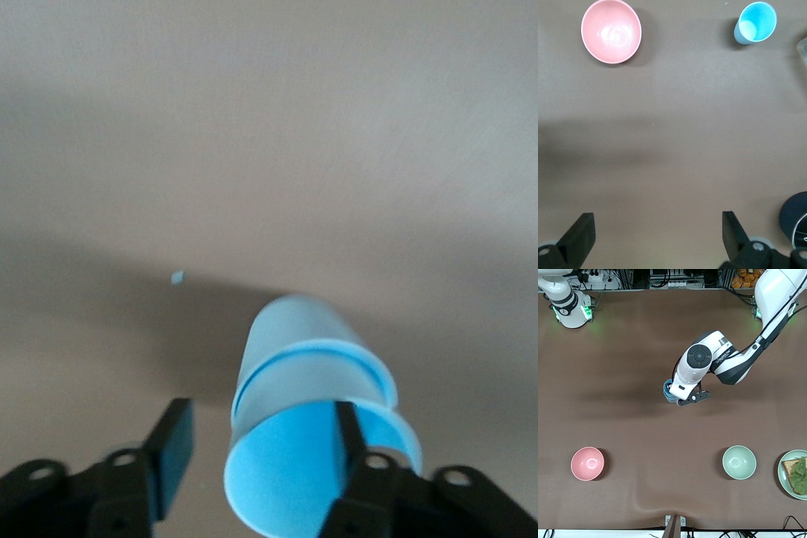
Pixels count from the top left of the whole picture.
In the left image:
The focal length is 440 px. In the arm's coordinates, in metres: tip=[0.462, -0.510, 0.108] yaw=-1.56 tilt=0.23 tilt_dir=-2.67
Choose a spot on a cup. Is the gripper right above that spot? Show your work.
Cup: pixel (296, 337)
Spot straight below the gripper: (255, 344)
Gap right in the picture ≈ 0.018 m
Gap up in the picture ≈ 0.021 m
Picture right, in the arm's axes = (cos(yaw), sin(yaw)) = (cos(-1.56), sin(-1.56)) = (0.011, -1.000)
Picture up, in the arm's axes = (-sin(yaw), cos(yaw)) = (1.000, 0.011)
Move = gap right × picture right + gap up × picture up = 0.018 × (0.011, -1.000) + 0.021 × (1.000, 0.011) = (0.021, -0.018) m
New position = tip + move = (0.462, -0.510) + (0.021, -0.018) = (0.483, -0.528) m
Distance to move = √(0.021² + (-0.018)²) = 0.028 m
Lined up (within 0.02 m)? 0.028 ≥ 0.02, so no
